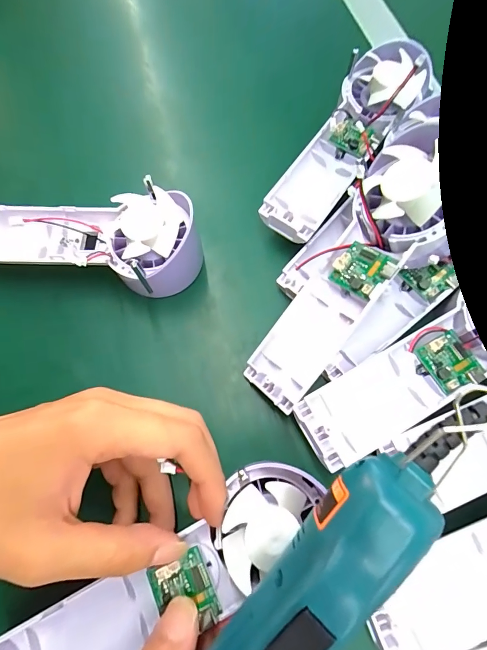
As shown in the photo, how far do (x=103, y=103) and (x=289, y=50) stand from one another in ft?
1.408

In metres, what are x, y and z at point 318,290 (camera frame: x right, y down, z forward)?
(0.048, -0.022, 0.222)

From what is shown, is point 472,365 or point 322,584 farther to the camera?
point 472,365

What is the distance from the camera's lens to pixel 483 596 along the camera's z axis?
0.566ft

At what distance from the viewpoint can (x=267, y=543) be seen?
156 mm

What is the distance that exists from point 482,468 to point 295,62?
2.879 ft

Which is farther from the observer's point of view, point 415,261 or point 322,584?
point 415,261

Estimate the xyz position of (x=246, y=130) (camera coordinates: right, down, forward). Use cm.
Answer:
(0.7, -55.6, 99.5)

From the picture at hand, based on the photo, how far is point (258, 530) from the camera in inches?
6.29

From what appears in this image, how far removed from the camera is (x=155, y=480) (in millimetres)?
193

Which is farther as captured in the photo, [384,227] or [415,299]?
[415,299]

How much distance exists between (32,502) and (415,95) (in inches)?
13.72

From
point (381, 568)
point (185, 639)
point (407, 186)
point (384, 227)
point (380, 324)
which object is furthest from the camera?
point (380, 324)

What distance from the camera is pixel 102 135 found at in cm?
91.3

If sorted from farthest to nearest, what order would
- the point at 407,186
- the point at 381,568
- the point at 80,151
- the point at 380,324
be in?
the point at 80,151 → the point at 380,324 → the point at 407,186 → the point at 381,568

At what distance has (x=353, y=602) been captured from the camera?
11.0cm

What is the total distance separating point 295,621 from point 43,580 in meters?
0.102

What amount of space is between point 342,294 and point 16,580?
8.31 inches

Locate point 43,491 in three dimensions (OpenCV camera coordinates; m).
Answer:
(-0.081, 0.068, 0.142)

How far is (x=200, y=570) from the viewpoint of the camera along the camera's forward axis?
17.1 centimetres

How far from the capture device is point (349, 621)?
0.108 metres

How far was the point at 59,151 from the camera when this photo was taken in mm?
1018

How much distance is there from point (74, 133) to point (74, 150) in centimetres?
5.7
